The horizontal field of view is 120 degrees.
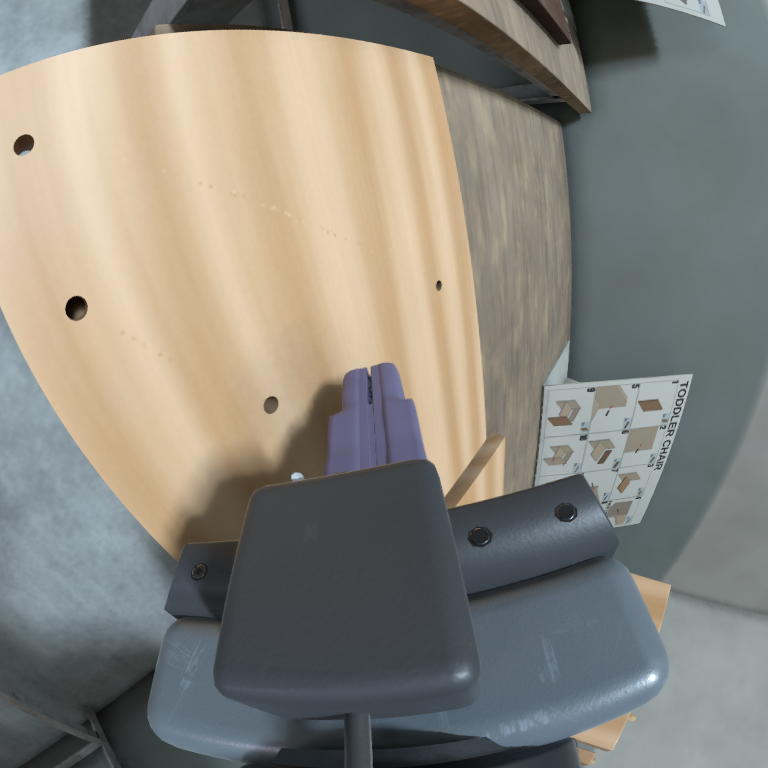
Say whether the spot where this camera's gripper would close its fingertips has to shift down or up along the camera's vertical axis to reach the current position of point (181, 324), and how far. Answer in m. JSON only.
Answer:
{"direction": "up", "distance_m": 0.025}

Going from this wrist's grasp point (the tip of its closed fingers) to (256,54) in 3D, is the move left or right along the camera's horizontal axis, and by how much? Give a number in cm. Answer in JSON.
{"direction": "left", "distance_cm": 4.9}

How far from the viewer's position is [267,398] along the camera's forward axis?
162 mm

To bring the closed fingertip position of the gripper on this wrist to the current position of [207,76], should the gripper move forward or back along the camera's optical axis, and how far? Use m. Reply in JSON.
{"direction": "back", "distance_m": 0.066}

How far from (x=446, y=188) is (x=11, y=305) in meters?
0.243

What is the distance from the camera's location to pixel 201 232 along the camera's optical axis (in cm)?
11.3

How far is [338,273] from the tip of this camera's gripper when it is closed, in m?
0.060

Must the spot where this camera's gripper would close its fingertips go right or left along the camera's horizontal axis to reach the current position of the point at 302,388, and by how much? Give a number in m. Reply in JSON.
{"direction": "left", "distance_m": 0.034}

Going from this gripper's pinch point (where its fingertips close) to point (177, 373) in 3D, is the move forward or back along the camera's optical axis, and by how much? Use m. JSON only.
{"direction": "back", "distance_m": 0.040}

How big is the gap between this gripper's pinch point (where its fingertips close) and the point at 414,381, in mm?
81

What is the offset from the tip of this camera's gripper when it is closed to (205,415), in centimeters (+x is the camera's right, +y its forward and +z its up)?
(-6.5, -2.8, -0.8)

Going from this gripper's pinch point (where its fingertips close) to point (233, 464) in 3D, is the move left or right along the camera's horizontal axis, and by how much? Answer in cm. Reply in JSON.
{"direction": "left", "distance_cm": 6.0}

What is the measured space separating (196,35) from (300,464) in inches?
7.73

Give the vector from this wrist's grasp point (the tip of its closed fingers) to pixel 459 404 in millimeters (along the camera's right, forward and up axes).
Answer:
(65, 136, -13)

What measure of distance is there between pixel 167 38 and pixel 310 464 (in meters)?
0.200

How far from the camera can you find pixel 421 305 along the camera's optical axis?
22.5cm

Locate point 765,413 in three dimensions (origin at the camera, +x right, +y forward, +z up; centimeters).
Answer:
(77.1, 45.4, -6.0)

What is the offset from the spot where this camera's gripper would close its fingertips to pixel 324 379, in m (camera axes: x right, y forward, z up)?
(-0.025, 0.017, 0.006)

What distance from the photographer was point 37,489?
0.558 m

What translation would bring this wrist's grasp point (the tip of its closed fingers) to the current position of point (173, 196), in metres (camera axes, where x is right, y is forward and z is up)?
(-0.069, -0.058, 0.068)
